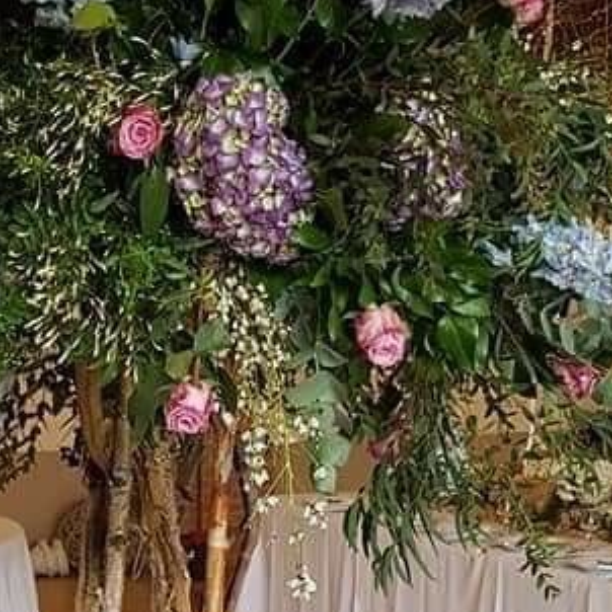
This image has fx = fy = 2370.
how far away is the lilac flower head at [242, 167] from the camera in this shot I'd estimate 7.4 feet.
What is the depth value of the surface at [78, 250]? Around 7.6 feet.
Length of the straight line joining the lilac flower head at [242, 167] and the tall floral arrangement at [191, 138]? 0.2 feet
distance camera the tall floral arrangement at [191, 138] The tall floral arrangement at [191, 138] sits about 7.5 feet away.
What's the camera's distance to the surface at [398, 302]? It's roughly 7.6 feet from the lens.
What's the camera's distance to the surface at [365, 234]? Looks like 7.6 feet.
